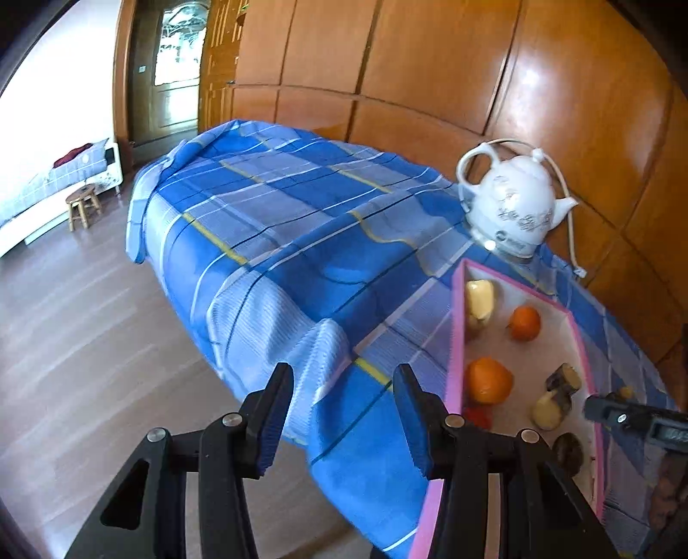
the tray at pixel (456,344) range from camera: 20 centimetres
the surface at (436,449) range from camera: 7 centimetres
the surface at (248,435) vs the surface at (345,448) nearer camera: the surface at (248,435)
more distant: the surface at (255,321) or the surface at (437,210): the surface at (437,210)
